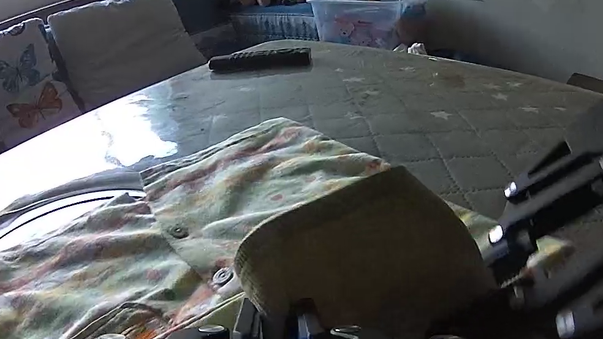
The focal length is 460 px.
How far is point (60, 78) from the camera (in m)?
1.665
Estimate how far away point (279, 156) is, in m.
0.405
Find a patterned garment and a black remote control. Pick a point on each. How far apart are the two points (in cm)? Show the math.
Patterned garment: pixel (141, 270), depth ≈ 29.9 cm
Black remote control: pixel (284, 57), depth ≈ 69.2 cm
Offset in the image plane ≈ 29.1 cm
Depth offset = 69.2 − 29.9 = 39.3 cm
Straight-line distance = √(offset in the image plane² + depth offset²) = √(29.1² + 39.3²) = 48.9 cm
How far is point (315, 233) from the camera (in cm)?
15.6
